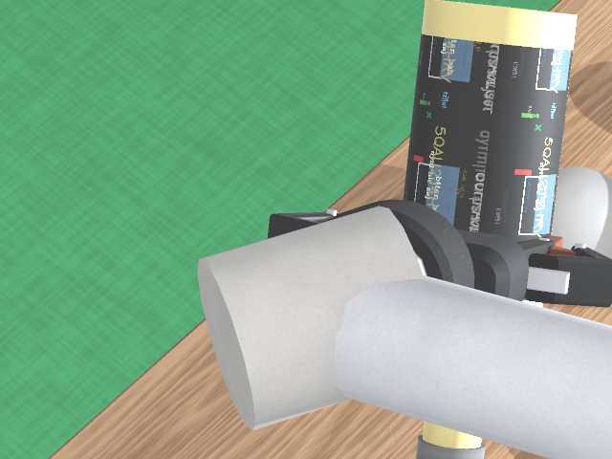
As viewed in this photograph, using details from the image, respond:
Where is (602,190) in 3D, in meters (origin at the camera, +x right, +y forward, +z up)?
(0.164, 1.155, 0.021)

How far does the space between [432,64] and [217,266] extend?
261mm

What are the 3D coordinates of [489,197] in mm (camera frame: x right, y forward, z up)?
(77, 877, 13)

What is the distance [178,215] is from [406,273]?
5.049 feet

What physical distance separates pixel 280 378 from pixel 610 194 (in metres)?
0.547

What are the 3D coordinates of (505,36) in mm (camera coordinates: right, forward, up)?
(83, 869, 80)

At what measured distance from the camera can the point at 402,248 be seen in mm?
652

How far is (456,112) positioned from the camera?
0.877m

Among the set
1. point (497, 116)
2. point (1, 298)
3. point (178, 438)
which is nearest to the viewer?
point (497, 116)

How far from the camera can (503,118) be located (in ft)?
2.863

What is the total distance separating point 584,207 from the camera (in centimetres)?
114.7

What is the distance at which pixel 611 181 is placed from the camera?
3.826 feet

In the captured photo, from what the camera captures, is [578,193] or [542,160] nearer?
[542,160]

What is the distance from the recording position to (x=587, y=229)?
45.12 inches

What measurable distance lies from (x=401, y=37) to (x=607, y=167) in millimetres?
1087

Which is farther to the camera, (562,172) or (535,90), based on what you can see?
(562,172)

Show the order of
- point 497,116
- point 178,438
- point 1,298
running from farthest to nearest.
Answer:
1. point 1,298
2. point 178,438
3. point 497,116

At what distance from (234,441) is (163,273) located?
1008mm

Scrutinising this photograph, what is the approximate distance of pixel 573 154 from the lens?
1248mm

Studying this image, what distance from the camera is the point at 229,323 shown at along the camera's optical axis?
645mm

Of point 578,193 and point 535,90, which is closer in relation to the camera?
point 535,90

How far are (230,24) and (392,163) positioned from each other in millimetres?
1103

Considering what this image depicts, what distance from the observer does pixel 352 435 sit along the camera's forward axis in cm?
114.1
